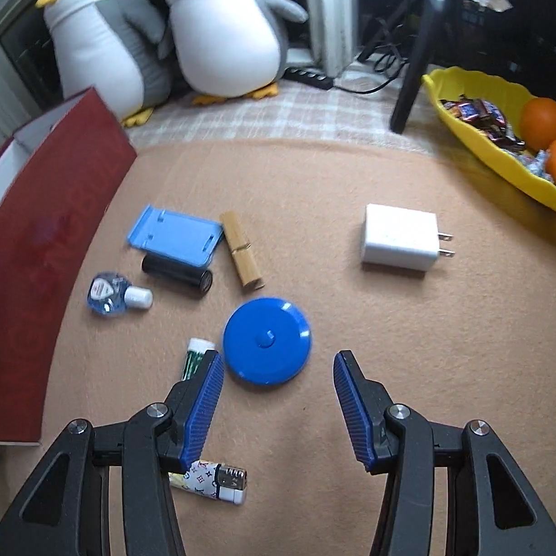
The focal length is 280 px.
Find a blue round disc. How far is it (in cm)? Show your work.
Position in the image: (267, 328)
Opposite edges: (221, 341), (311, 341)
Size in pixels = 311 - 221 = 90 px
Physical size ≈ 5.0 cm
Distance = focal length · physical size / size in pixels = 280 · 5.0 / 90 = 15.6 cm
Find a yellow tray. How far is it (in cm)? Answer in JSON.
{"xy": [481, 92], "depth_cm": 20.4}
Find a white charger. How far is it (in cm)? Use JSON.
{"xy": [401, 240], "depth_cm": 15.3}
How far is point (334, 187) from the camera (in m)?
0.203
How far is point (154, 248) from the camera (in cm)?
19.8
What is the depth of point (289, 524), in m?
0.118
